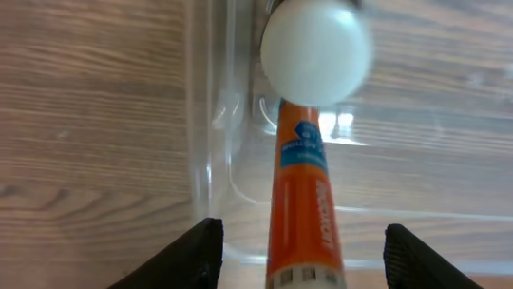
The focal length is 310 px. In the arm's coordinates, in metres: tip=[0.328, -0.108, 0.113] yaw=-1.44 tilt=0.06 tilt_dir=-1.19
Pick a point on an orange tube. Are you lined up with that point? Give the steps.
Orange tube: at (301, 202)
Where the gripper would land: (292, 128)
Gap right in the image ≈ 0.002 m
Gap up in the image ≈ -0.008 m
Image right, in the arm's axes = (cos(yaw), sin(yaw)) = (cos(-1.44), sin(-1.44)) = (0.130, -0.991)
Image up, in the arm's axes = (-sin(yaw), cos(yaw)) = (0.991, 0.130)
Move = gap right × image right + gap up × image up = 0.002 × (0.130, -0.991) + (-0.008) × (0.991, 0.130) = (-0.008, -0.003) m
Goal = tip + move = (0.328, -0.108) + (-0.008, -0.003) = (0.320, -0.111) m
Distance to move = √((-0.008)² + (-0.003)²) = 0.009 m
Lined up (within 0.02 m)? 0.009 < 0.02, so yes
